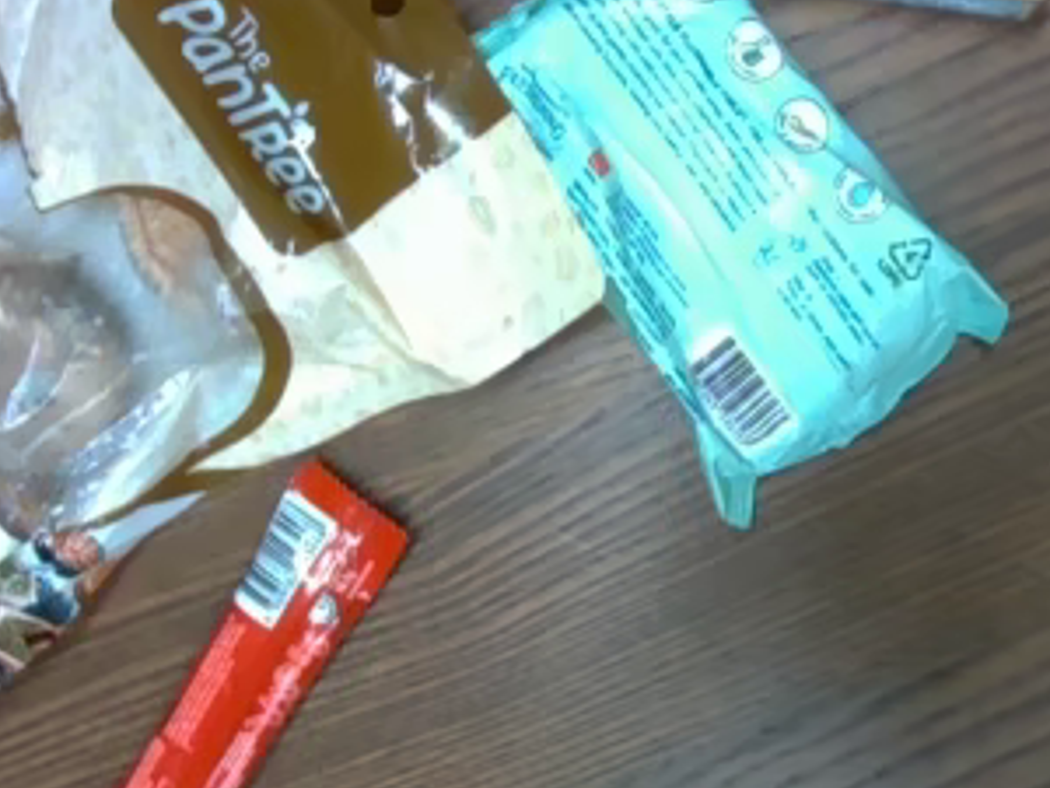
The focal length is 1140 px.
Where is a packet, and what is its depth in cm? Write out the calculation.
Position in the image: (792, 299)
Edges: (609, 283), (836, 112)
Size in pixels = √((836 - 609)² + (283 - 112)²) = 284 px
True size ≈ 6.0 cm
Distance from the camera = focal length × true size / size in pixels = 1140 × 6.0 / 284 = 24.1 cm
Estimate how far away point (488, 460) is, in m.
0.290
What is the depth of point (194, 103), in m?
0.249
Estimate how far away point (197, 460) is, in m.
0.291
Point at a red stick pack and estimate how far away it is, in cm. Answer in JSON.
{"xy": [327, 562], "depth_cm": 28.9}
